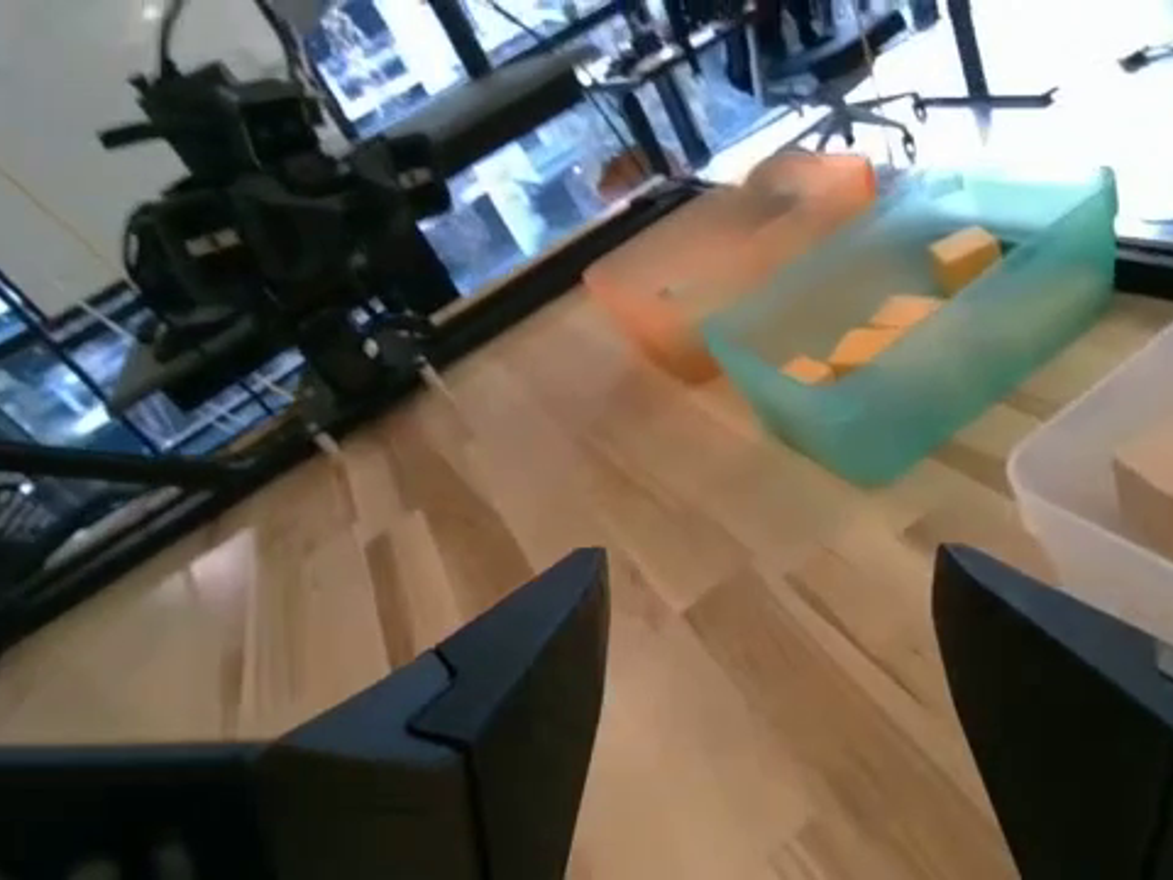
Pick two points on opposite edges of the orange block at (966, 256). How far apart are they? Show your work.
Real span ≈ 3.7 cm
Edges: (936, 272), (997, 242)
Span in the image = √((997 - 936)² + (272 - 242)²) = 68 px
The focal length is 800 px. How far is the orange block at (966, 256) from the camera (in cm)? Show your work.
Distance from the camera = focal length × real span / span in the image = 800 × 3.7 / 68 = 43.5 cm
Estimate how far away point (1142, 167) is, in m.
2.318
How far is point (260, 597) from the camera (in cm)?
53.7
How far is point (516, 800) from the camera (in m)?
0.069
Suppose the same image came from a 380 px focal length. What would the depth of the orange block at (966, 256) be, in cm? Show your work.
Distance from the camera = focal length × real span / span in the image = 380 × 3.7 / 68 = 20.7 cm
